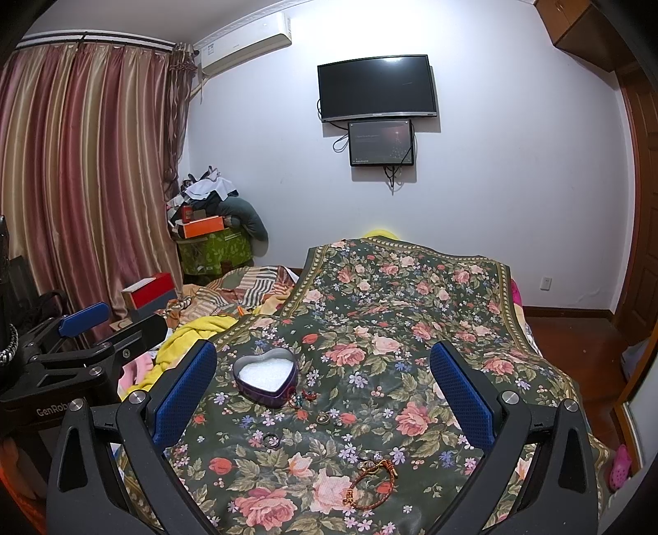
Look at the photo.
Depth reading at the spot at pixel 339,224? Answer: 5.6 ft
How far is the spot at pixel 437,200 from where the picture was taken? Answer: 4.6 ft
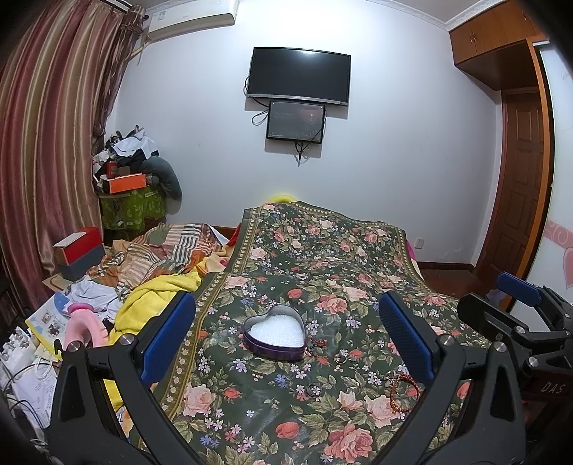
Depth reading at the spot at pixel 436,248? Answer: 5.9 ft
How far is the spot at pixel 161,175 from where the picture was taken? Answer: 4.7 ft
